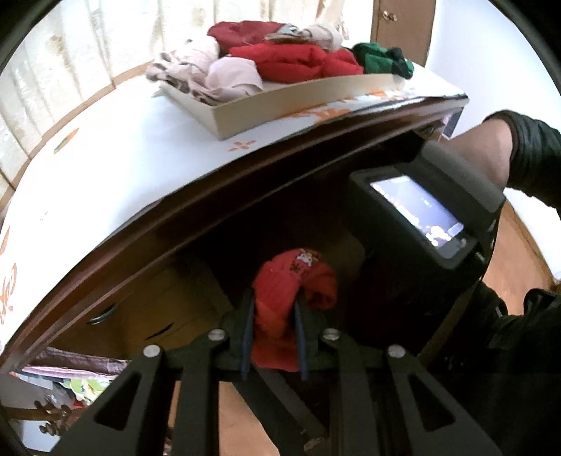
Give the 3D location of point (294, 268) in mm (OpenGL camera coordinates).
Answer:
(11, -15, -112)

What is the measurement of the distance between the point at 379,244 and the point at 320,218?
19.6 cm

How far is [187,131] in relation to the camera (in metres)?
0.164

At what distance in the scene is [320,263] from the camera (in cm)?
12.0

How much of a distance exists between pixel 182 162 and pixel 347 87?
0.185 metres

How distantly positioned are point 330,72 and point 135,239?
242mm

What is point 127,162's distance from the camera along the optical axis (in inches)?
5.92

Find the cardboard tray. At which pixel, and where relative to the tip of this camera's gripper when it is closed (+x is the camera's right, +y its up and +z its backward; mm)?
(281, 105), offset (6, 149, -26)

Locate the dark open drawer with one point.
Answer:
(168,302)

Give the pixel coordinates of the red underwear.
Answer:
[291,277]

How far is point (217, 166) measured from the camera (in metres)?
0.132

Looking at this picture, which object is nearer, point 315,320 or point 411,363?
point 411,363

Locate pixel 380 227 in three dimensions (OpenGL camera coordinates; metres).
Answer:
(0.057, 0.007, -0.104)

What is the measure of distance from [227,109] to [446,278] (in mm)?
170

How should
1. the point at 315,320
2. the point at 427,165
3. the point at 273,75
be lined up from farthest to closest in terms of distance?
the point at 273,75, the point at 427,165, the point at 315,320

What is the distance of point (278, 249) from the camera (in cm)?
27.6

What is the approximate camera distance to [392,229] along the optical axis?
0.321 ft

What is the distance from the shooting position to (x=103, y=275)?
11.6cm

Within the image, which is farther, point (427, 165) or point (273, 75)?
point (273, 75)

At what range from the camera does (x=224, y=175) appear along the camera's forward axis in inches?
5.36
